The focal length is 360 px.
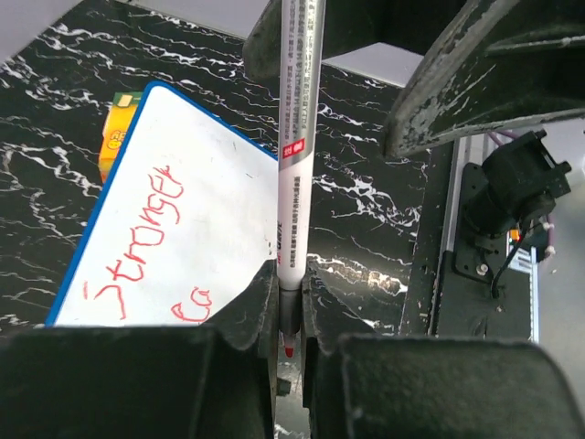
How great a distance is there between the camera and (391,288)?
456 mm

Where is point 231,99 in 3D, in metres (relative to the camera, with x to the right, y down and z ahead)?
(-0.103, -0.205, 0.588)

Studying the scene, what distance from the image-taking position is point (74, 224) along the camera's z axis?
452 millimetres

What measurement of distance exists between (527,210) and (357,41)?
0.340 meters

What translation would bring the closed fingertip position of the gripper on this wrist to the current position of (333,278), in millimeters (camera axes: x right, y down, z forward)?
(52, 52, 305)

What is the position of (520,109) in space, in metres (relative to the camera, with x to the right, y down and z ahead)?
(0.072, -0.036, 0.112)

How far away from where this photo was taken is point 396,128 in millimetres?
91

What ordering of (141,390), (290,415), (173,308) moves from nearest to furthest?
1. (141,390)
2. (173,308)
3. (290,415)

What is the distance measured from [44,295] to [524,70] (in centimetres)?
48.3

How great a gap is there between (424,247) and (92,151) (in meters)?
0.492

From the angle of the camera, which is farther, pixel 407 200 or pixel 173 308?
pixel 407 200

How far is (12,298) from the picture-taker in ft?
1.313

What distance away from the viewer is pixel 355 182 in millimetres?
533

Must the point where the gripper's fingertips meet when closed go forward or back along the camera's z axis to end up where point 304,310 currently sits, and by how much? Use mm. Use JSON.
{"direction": "back", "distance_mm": 49}

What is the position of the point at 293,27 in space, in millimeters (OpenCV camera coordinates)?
(0, -48, 88)

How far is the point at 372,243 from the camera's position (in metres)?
0.486

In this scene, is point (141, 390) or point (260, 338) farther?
point (260, 338)

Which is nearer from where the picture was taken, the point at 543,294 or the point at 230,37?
the point at 543,294

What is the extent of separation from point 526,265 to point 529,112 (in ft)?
1.531

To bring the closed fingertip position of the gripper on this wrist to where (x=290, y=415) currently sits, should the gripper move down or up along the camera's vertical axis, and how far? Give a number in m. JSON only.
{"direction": "down", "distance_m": 0.184}

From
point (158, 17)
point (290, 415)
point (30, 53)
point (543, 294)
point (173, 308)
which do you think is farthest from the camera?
point (158, 17)

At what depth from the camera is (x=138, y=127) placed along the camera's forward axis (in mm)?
349

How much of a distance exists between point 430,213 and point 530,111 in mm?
431

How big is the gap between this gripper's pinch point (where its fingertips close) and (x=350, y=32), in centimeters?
11.2

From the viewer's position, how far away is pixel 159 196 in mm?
343

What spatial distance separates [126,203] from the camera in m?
0.317

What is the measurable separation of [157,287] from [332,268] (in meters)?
0.225
